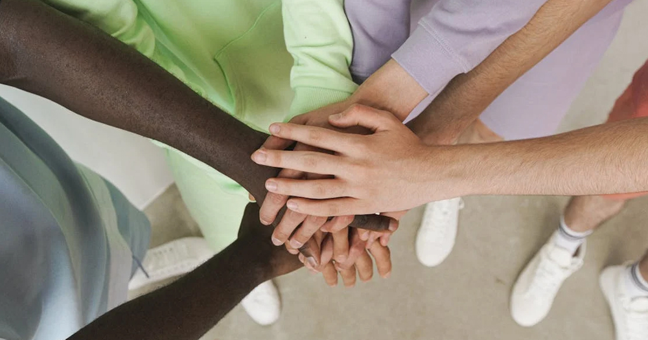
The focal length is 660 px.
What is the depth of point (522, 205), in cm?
170.4
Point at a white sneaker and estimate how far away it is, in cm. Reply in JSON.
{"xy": [543, 282], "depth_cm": 154.3}
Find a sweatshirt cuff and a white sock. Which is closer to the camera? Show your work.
Sweatshirt cuff: pixel (428, 60), depth ≈ 96.6 cm
White sock: pixel (569, 237), depth ≈ 154.3 cm
Comparison: 96.6 < 154.3
Answer: sweatshirt cuff
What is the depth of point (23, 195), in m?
0.876
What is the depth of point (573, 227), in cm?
152.5
